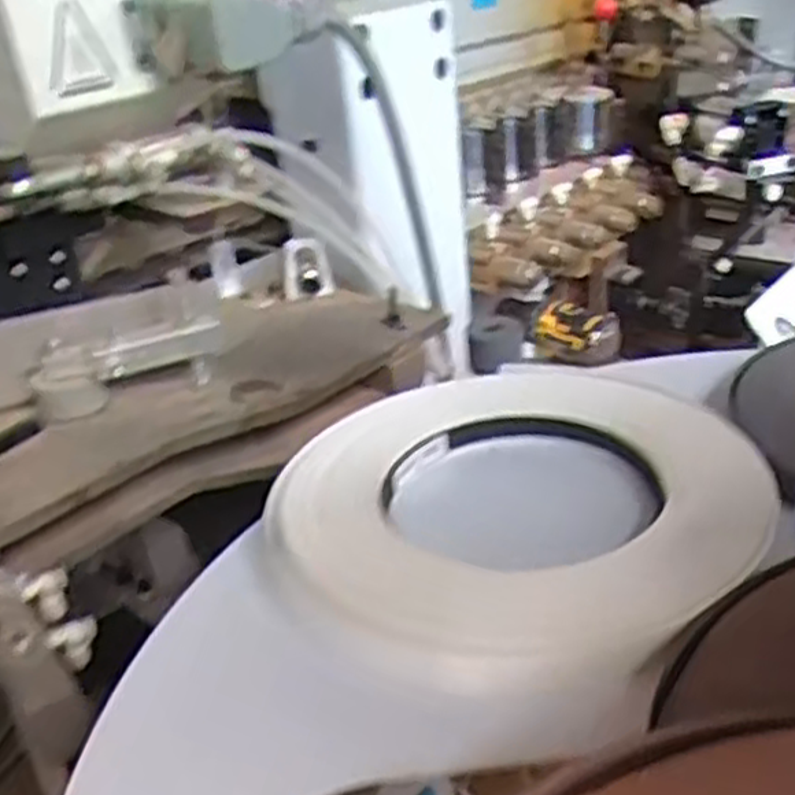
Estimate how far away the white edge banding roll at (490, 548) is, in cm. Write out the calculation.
Endpoints: (263, 523), (780, 523)
Physical size ≈ 28.5 cm
Apparent size = 780 - 263 = 517 px
Focal length ≈ 960 px
Depth = focal length · physical size / apparent size = 960 · 28.5 / 517 = 52.9 cm
